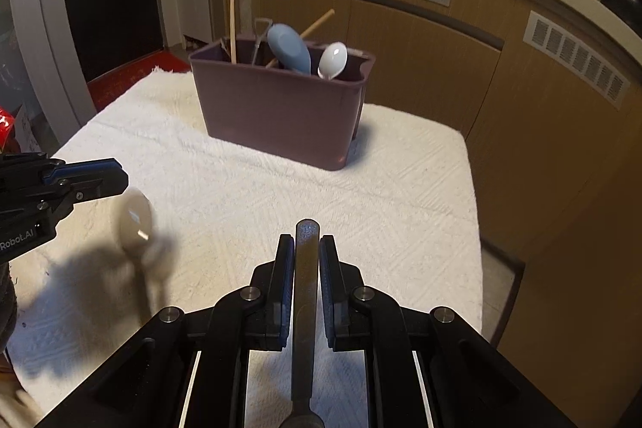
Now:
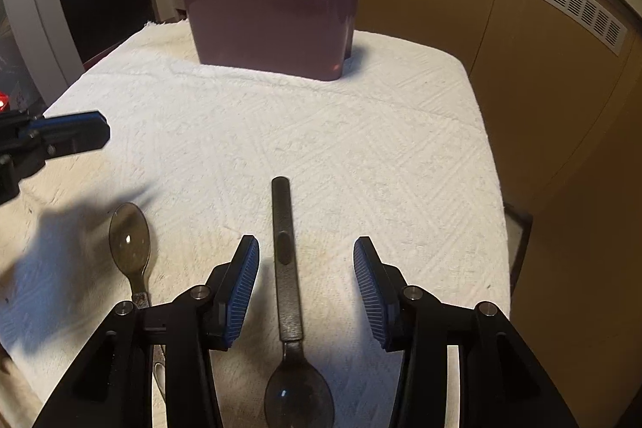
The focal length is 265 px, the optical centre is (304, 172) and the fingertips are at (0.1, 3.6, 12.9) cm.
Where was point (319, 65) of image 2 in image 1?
[325, 155]
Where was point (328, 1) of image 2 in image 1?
[338, 100]
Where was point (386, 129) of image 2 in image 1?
[383, 229]
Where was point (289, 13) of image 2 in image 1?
[299, 107]
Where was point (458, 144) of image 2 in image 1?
[449, 241]
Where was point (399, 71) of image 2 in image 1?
[402, 157]
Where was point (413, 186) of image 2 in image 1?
[401, 289]
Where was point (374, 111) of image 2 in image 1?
[374, 209]
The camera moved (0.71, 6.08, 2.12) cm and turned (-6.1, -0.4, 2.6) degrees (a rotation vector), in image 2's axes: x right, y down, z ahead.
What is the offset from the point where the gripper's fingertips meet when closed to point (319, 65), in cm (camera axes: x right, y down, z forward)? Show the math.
Match in image 1: (325, 155)
Lens distortion: too large to triangulate
Depth by eye ≈ 24.5 cm
Right of the camera ≈ 1.4 cm
Down from the camera ≈ -10.5 cm
From the fingertips = (right, down, depth) - fingertips = (1.4, -10.5, 24.5) - (0.1, 3.6, 12.9) = (1.3, -14.1, 11.6) cm
Between the fingers? no
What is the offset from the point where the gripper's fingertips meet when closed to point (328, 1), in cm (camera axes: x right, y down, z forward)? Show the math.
Match in image 1: (338, 100)
Lens distortion: too large to triangulate
Depth by eye ≈ 19.0 cm
Right of the camera ≈ 2.0 cm
Down from the camera ≈ -14.5 cm
From the fingertips = (right, down, depth) - fingertips = (2.0, -14.5, 19.0) - (0.1, 3.6, 12.9) = (1.9, -18.1, 6.1) cm
Between the fingers? no
